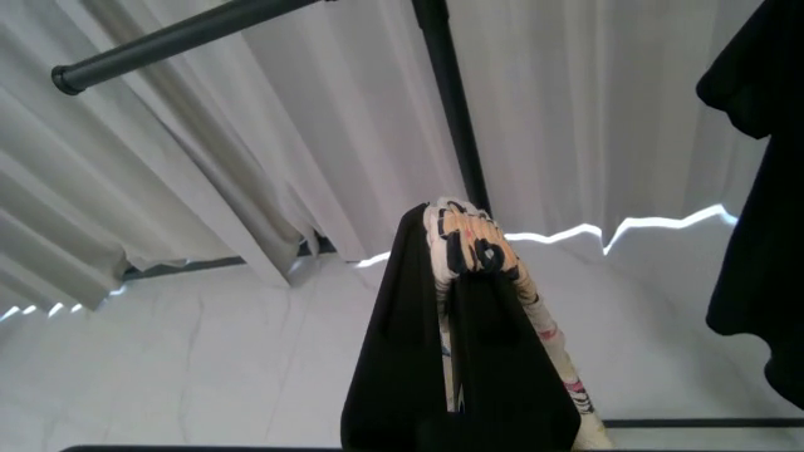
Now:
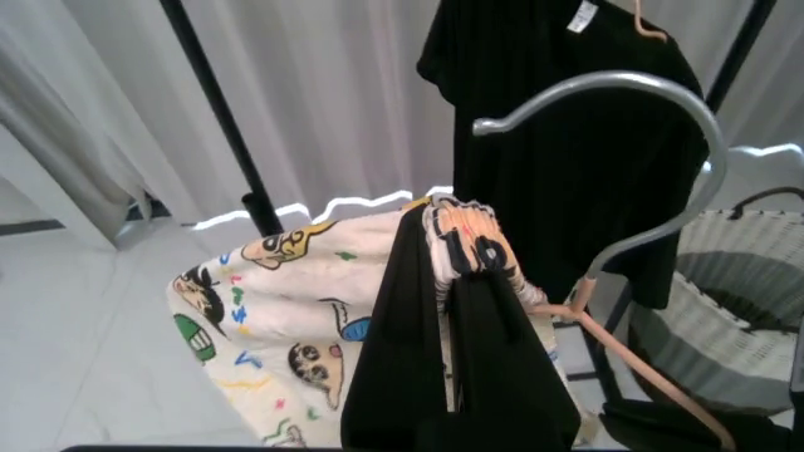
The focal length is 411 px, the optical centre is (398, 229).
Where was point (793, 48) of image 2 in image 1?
out of view
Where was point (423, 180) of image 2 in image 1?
[617, 213]
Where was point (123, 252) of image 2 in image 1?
[296, 289]
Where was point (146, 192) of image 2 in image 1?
[315, 230]
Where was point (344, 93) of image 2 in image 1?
[527, 121]
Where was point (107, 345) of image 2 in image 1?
[286, 386]
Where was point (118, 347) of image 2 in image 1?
[296, 389]
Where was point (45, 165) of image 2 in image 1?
[236, 211]
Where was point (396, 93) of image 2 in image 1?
[591, 116]
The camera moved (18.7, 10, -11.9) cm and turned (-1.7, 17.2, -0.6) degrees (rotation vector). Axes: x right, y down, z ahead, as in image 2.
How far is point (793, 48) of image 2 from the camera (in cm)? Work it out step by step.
In image 1: out of view, so can't triangulate
Depth ~ 135.0 cm
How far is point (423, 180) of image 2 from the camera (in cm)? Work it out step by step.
In image 1: (617, 213)
Lens distortion: small
With the camera's turn undone = (617, 213) rotated by (1.7, -17.2, 0.6) degrees = (477, 204)
Shift in x = 477 - 423 = 54 px
Pixels from centre = 477 - 398 = 79 px
Depth = (focal length * move right - pixels from centre * move ahead) / shift = (411 * 18.7 - 79 * (-11.9)) / 54 = (7685.7 - (-940.1)) / 54 = 8625.8 / 54 = 159.7 cm
